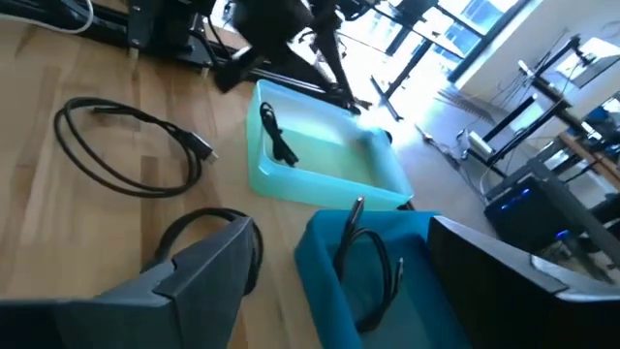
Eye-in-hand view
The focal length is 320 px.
Determine whether the teal bin at (320,184) or the spot at (568,219) is closer to the camera. Tell me briefly.

The teal bin at (320,184), it seems.

I need the actual distance from the spot at (498,81) to the teal bin at (320,184), not the on-screen one. Tell me briefly.

Around 5168 mm, point to point.

Quick one: depth of the spot at (57,110)? Tell me briefly.

That's 353 mm.

depth of the spot at (173,131)
Tell me briefly.

About 397 mm from the camera.

Ranking the spot at (575,181) and the spot at (498,81) by distance from the camera, which comes out farther? Tell me briefly.

The spot at (498,81) is deeper.

What's the depth to the spot at (17,245)? Tell me briefly.

That's 253 mm.

Checking: how far is the spot at (384,295) from my camera right now? Tell me briefly.

The camera is 398 mm from the spot at (384,295).

